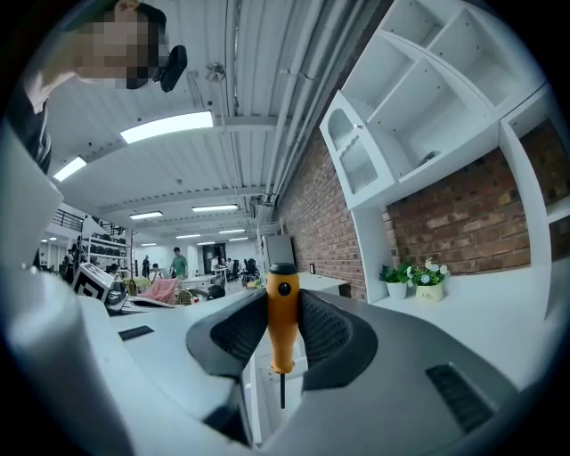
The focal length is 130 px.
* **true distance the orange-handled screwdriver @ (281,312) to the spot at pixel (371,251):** 0.71 m.
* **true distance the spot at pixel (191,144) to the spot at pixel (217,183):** 1.18 m.
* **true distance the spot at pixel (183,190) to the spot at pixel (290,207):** 2.61 m.
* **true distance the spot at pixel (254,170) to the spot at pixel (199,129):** 1.45 m.
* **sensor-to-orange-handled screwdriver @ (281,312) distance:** 0.10 m.
